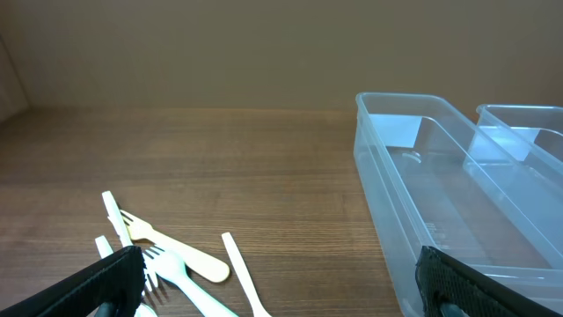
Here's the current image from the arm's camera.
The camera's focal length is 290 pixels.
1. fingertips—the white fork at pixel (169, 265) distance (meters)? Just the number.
0.211
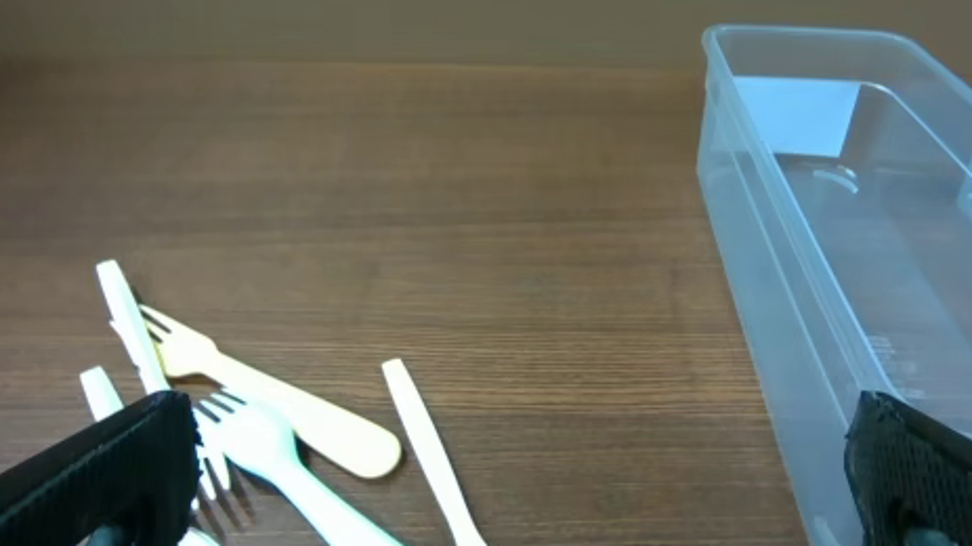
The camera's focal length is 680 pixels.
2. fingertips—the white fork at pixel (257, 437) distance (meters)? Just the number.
0.211
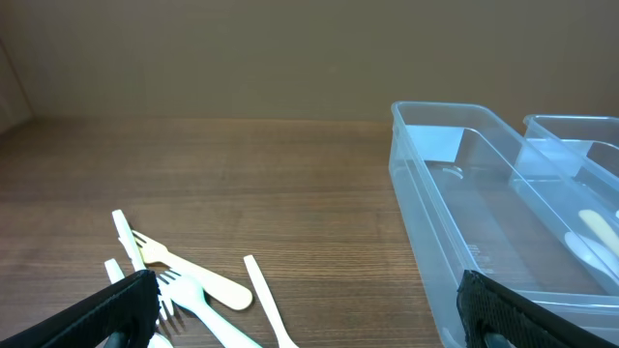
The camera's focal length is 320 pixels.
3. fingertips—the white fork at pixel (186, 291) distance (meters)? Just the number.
0.211
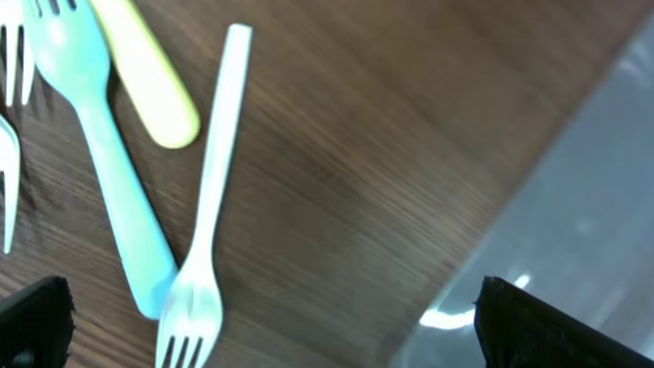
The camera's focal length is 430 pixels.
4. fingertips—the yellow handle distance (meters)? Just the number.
0.108
